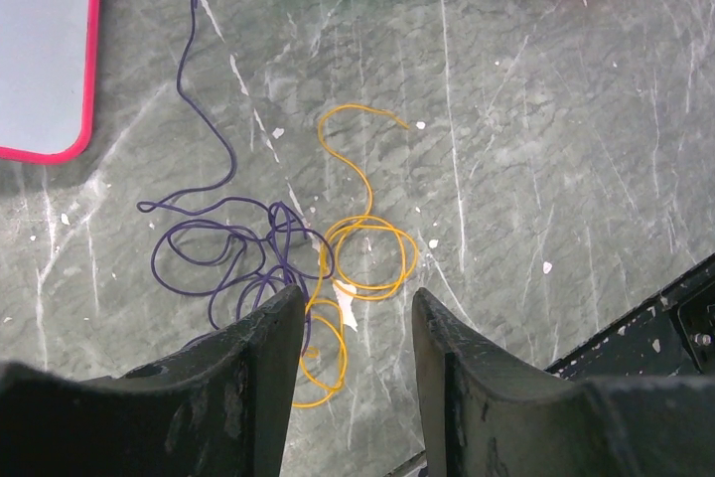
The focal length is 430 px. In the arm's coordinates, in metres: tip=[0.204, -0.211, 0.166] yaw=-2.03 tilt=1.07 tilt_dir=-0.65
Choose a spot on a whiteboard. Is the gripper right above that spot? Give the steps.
Whiteboard: pixel (27, 42)
Where the gripper would land: (293, 298)
Gap right in the image: about -0.155 m
Gap up in the image: about 0.136 m
Image right, in the arm's axes = (cos(yaw), sin(yaw)) = (cos(-2.03), sin(-2.03)) = (-0.443, -0.896)
Image up, in the arm's axes = (-sin(yaw), cos(yaw)) = (0.896, -0.443)
Move = gap right * image right + gap up * image up = -0.155 * (-0.443, -0.896) + 0.136 * (0.896, -0.443) = (0.191, 0.079) m
Target = tip + move = (0.204, -0.211) + (0.191, 0.079) = (0.395, -0.132) m
Distance to move = sqrt(0.191^2 + 0.079^2) = 0.207 m
Lined up (within 0.02 m)? 0.207 >= 0.02, so no
